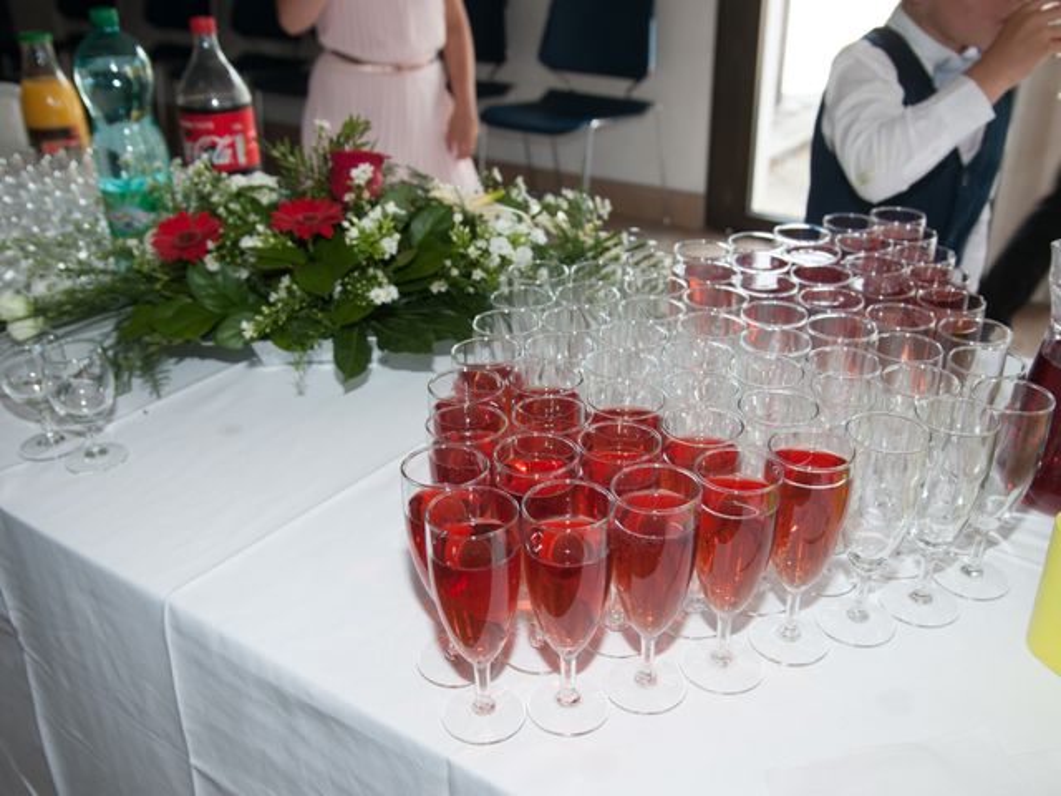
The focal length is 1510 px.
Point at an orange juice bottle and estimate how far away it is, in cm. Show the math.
Location: (48, 98)
Edge pixels: (29, 30), (65, 148)
Size in pixels = sqrt((65 - 29)^2 + (148 - 30)^2) = 123 px
Real size: about 18.1 cm
Depth = focal length * real size / size in pixels = 1510 * 18.1 / 123 = 222.2 cm
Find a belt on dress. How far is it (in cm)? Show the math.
Location: (382, 65)
Edge pixels: (325, 50), (436, 60)
Size in pixels = sqrt((436 - 325)^2 + (60 - 50)^2) = 111 px
Real size: about 19.5 cm
Depth = focal length * real size / size in pixels = 1510 * 19.5 / 111 = 265.3 cm
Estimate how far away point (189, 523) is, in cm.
153.1
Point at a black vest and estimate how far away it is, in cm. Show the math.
Location: (937, 186)
Edge pixels: (811, 141), (995, 176)
Size in pixels = sqrt((995 - 811)^2 + (176 - 141)^2) = 187 px
Real size: about 26.7 cm
Depth = focal length * real size / size in pixels = 1510 * 26.7 / 187 = 215.6 cm
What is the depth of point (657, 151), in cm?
388.2
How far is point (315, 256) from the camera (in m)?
1.703
